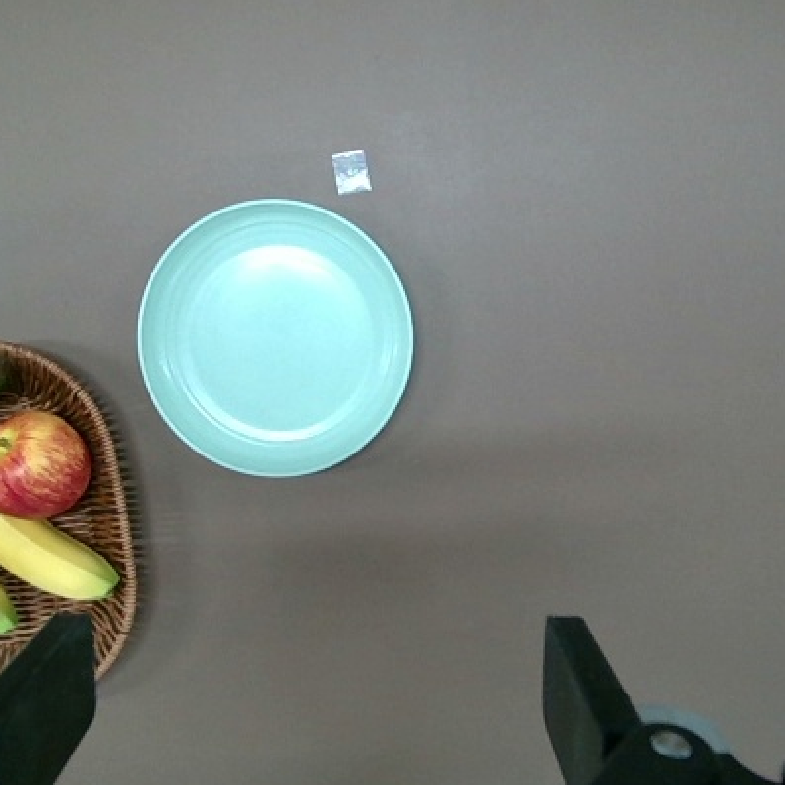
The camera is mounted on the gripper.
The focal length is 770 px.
Would a move to the left bring the gripper in line with the red-yellow apple? (yes/no)
=> yes
Is it a move to the right to line the TCP up with the plate @ (274, 323)? (yes/no)
=> no
How distant is the small white scrap from the gripper fingertips? Round it.
=> Around 43 cm, I'd say.
